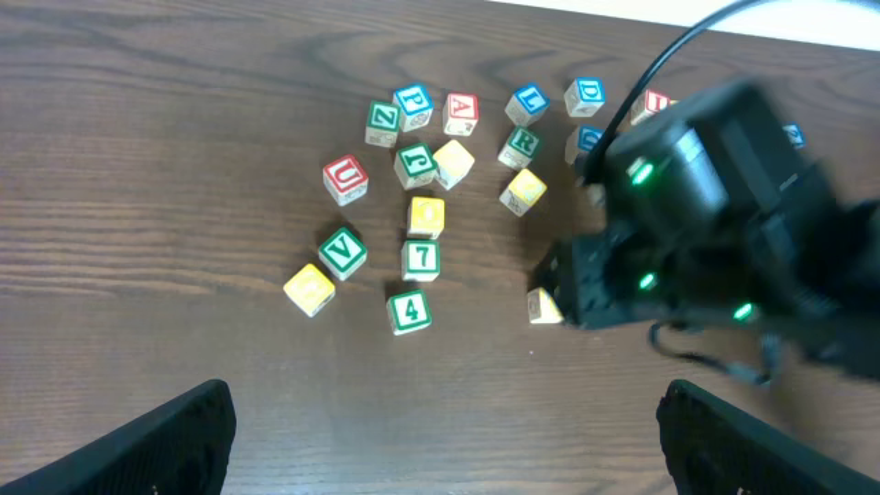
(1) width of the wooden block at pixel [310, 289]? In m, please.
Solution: Best guess: 0.031 metres.
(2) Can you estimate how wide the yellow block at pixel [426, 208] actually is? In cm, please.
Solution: 3.1 centimetres wide.
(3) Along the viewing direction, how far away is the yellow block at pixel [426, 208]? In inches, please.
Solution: Roughly 15.9 inches.
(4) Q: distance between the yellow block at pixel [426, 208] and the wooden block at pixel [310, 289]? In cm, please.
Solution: approx 12.4 centimetres
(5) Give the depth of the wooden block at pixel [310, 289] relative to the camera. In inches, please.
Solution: That's 14.3 inches.
